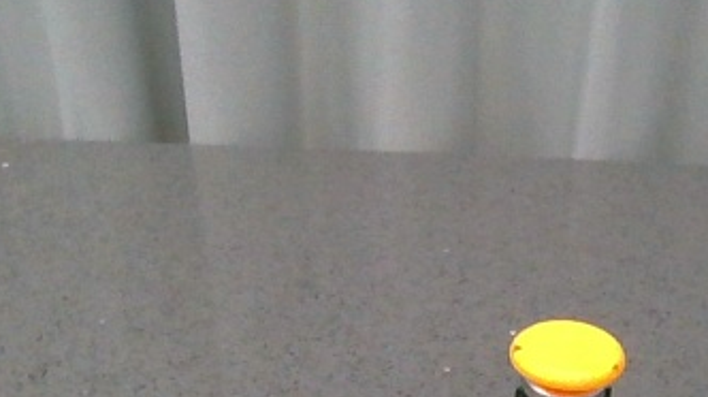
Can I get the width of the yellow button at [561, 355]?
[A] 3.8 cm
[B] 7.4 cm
A

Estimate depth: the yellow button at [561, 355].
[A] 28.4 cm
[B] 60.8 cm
A

